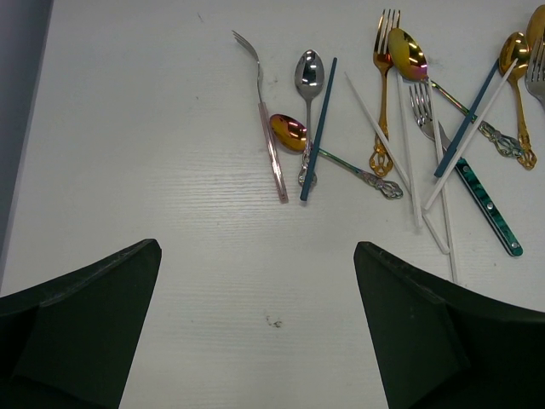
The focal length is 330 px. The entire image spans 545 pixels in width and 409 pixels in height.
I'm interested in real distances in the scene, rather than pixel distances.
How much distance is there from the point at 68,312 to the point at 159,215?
0.281 m

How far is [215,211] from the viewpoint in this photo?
0.355 m

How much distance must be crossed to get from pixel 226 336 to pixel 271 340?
0.044m

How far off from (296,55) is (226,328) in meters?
0.320

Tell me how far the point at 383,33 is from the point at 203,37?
21.8 cm

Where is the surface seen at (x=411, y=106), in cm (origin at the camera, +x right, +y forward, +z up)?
(16.5, 38.2, 11.9)

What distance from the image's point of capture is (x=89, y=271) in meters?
0.103

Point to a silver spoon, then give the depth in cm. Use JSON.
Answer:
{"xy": [309, 73], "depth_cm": 37.5}

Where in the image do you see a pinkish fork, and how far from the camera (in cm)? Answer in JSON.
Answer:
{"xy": [273, 153], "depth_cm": 36.5}

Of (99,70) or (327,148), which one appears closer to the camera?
(327,148)

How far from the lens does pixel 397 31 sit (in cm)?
37.7

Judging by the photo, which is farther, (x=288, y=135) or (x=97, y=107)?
(x=97, y=107)

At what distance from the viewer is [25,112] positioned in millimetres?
388

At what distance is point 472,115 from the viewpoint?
37.1 cm

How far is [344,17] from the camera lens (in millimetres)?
412

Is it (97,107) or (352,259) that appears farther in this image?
(97,107)

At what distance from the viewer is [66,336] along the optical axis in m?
0.082

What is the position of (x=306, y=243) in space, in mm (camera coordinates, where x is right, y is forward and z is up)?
(39, 346, -34)

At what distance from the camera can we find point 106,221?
0.354m
